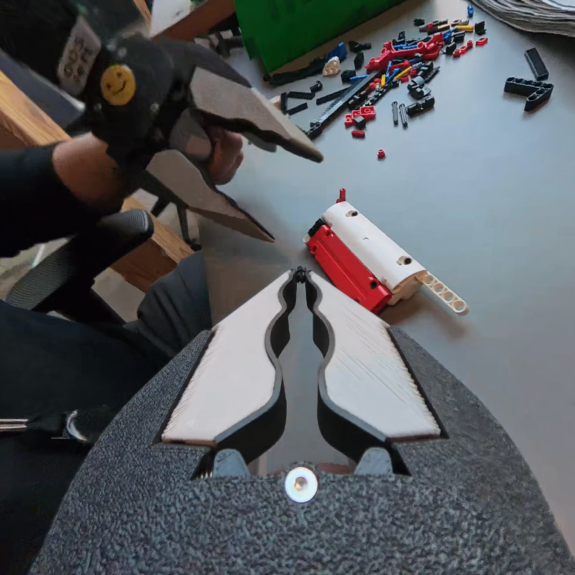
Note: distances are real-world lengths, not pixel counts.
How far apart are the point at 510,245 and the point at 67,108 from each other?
1.480 metres

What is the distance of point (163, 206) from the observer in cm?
159.3

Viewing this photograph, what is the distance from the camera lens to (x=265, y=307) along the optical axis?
10.7 centimetres

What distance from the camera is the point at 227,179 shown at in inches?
11.16

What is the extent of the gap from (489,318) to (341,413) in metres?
0.140

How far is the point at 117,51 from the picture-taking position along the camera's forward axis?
0.207 meters

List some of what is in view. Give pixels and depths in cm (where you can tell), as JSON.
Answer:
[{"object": "tiny black pin", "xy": [299, 272]}, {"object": "pale perforated beam", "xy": [443, 294], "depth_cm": 16.4}]

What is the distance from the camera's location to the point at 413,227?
0.700ft

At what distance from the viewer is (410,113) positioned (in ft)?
0.927

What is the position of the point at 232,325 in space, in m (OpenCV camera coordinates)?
(-0.018, 0.014, 0.098)

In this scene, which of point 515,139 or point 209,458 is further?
point 515,139

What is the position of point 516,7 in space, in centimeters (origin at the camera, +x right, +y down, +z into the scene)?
(23.0, -27.9, 28.7)

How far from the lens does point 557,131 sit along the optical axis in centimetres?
20.7

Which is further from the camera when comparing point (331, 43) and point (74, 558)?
point (331, 43)

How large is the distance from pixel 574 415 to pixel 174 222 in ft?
5.863

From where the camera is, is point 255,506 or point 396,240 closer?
point 255,506

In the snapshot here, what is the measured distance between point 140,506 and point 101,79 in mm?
259

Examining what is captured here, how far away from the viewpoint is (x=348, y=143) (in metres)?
0.302
